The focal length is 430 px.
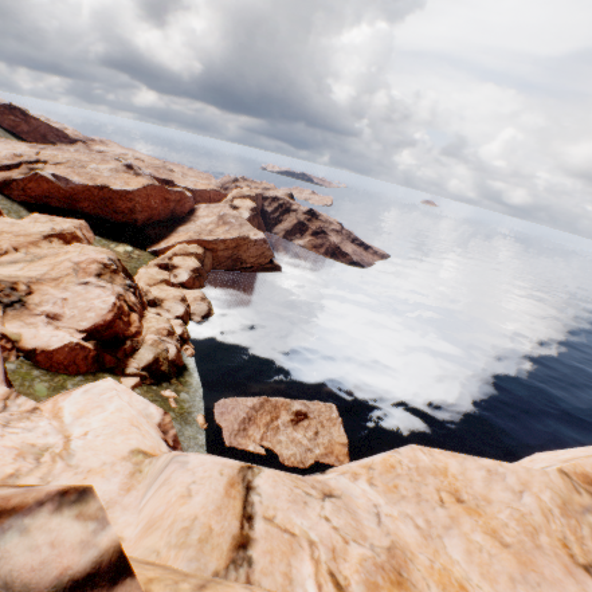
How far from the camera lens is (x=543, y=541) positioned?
11.5m

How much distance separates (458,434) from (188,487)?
49692mm

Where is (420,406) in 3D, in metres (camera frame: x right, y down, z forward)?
(15.52, 14.08, 55.53)

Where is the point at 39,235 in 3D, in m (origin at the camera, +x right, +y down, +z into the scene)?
(-33.66, -7.77, 53.73)

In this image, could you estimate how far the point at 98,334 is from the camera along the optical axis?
133 feet

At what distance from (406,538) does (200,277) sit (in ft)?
207

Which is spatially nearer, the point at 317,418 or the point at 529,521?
the point at 529,521

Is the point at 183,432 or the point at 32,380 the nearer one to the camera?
the point at 32,380

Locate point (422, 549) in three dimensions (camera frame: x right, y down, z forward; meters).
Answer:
(2.83, 5.81, 9.95)

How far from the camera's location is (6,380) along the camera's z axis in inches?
576

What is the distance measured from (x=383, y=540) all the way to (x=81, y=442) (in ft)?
26.7

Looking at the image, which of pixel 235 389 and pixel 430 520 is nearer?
pixel 430 520

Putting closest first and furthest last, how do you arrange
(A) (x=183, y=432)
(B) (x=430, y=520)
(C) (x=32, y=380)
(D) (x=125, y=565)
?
(D) (x=125, y=565), (B) (x=430, y=520), (C) (x=32, y=380), (A) (x=183, y=432)

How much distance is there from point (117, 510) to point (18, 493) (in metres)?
5.64

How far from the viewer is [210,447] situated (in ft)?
125

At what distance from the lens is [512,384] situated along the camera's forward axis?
228 feet

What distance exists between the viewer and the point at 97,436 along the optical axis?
11.8 m

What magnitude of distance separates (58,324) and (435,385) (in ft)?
160

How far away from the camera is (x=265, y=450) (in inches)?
1575

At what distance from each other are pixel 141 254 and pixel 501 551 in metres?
71.3

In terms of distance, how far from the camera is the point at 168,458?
32.2ft

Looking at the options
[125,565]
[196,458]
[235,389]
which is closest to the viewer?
[125,565]

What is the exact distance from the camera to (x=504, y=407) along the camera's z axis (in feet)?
202
